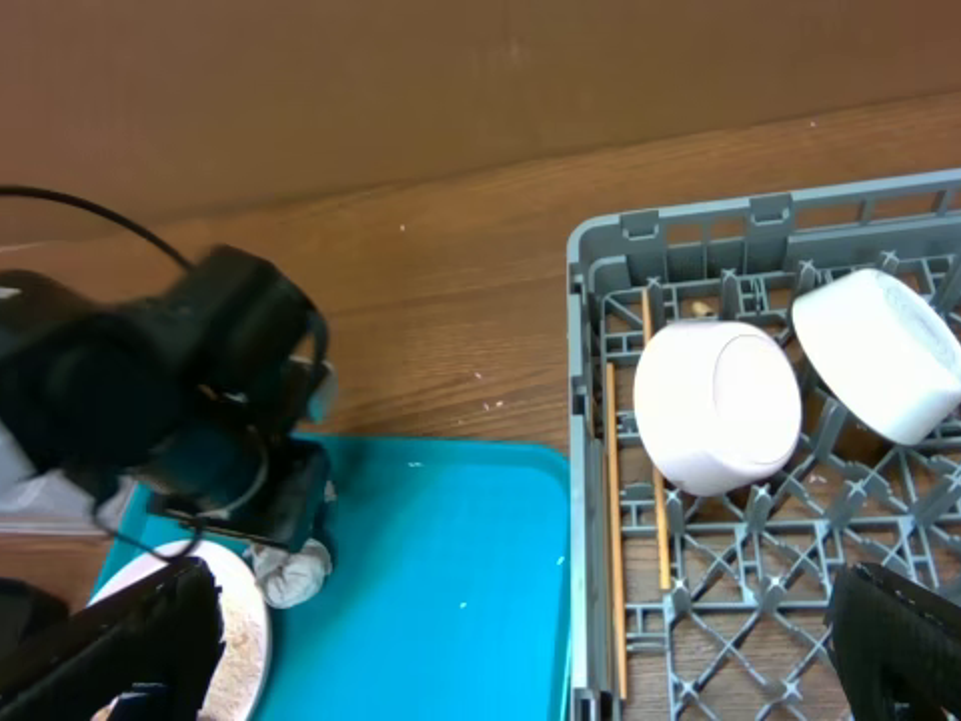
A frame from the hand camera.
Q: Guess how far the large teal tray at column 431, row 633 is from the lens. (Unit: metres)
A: About 0.476 m
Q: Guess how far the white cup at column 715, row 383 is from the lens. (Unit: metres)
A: About 0.387 m
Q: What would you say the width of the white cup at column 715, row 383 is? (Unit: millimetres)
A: About 108 mm
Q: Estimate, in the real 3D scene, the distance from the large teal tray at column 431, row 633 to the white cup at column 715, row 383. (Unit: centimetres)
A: About 27.6 cm
